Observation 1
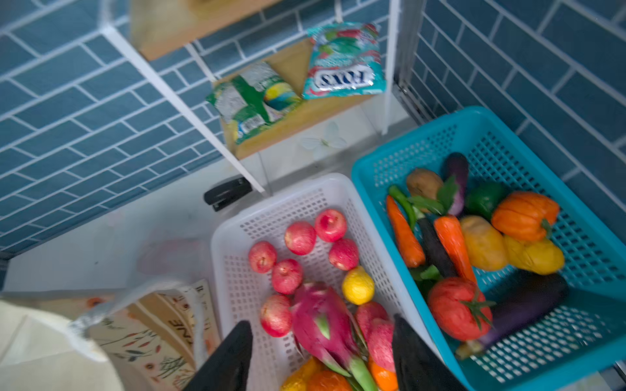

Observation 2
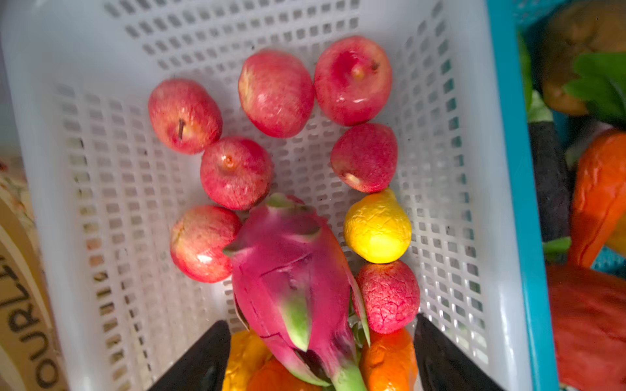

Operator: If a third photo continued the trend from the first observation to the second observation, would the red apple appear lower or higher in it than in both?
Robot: higher
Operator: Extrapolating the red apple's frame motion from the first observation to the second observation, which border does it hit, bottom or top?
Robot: top
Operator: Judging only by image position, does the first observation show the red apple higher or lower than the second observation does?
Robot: lower
